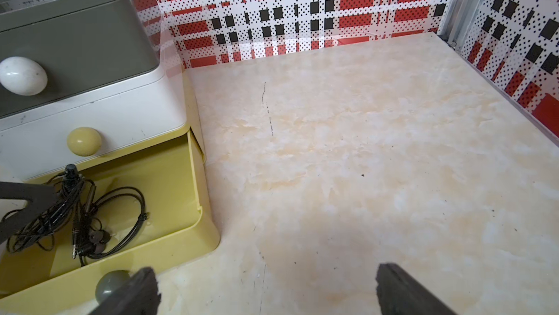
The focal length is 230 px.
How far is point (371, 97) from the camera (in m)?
0.390
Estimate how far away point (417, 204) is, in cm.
26.2
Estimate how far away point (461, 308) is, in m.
0.198
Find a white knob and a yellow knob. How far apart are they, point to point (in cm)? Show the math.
White knob: pixel (21, 75), depth ~ 18.6 cm
Yellow knob: pixel (84, 139), depth ~ 23.8 cm
Gap across the image ~ 4.6 cm
Depth gap = 23.8 - 18.6 = 5.2 cm
Distance = sqrt(gap across the image**2 + depth gap**2) = sqrt(4.6**2 + 5.2**2) = 6.9 cm
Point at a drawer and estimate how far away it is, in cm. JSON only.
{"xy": [137, 114], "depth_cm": 25.7}
